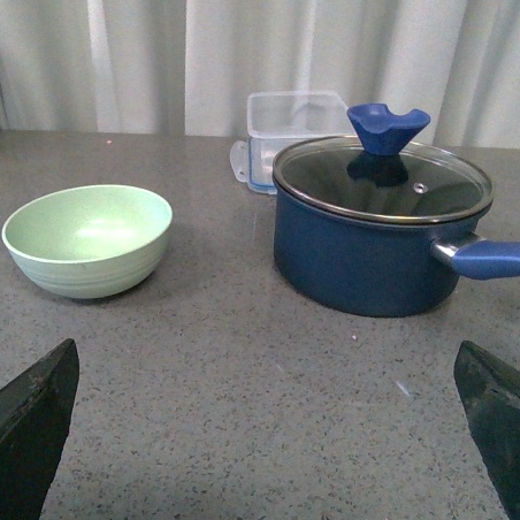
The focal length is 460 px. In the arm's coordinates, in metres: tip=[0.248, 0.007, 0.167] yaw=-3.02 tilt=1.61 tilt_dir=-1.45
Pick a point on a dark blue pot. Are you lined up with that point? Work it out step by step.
Dark blue pot: at (376, 237)
Where the gripper would land, going straight down: below the picture
Error right in the picture: about 0.096 m
Error up in the picture: about 0.200 m
Picture right, in the arm's axes = (cos(yaw), sin(yaw)) = (cos(-3.02), sin(-3.02)) = (-0.993, -0.121)
Picture up, in the arm's axes = (-sin(yaw), cos(yaw)) = (0.121, -0.993)
Move = error right * picture right + error up * picture up = 0.096 * (-0.993, -0.121) + 0.200 * (0.121, -0.993) = (-0.071, -0.210) m
New position = tip + move = (0.248, 0.007) + (-0.071, -0.210) = (0.177, -0.203) m
Length of the move = sqrt((-0.071)^2 + (-0.210)^2) = 0.222 m
Lined up (within 0.02 m)? 0.222 >= 0.02, so no
